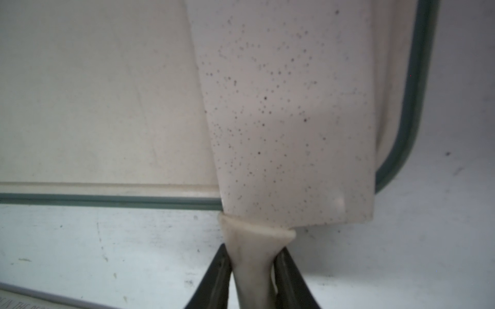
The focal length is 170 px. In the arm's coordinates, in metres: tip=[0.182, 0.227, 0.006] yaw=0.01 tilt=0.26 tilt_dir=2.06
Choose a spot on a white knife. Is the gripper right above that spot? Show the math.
White knife: at (289, 106)
Where the gripper would land: (248, 252)
Error right in the picture ≈ 0.017 m
Error up in the picture ≈ 0.072 m
Picture right, in the arm's axes = (cos(yaw), sin(yaw)) = (cos(0.01), sin(0.01)) = (1.000, 0.010)
Picture up, in the arm's axes = (-sin(yaw), cos(yaw)) = (-0.010, 1.000)
Move = error right × picture right + error up × picture up = 0.017 × (1.000, 0.010) + 0.072 × (-0.010, 1.000) = (0.016, 0.072) m
New position = tip + move = (0.182, 0.227) + (0.016, 0.072) = (0.198, 0.299) m
Length of the move = √(0.016² + 0.072²) = 0.074 m
Lined up (within 0.02 m)? 0.074 ≥ 0.02, so no
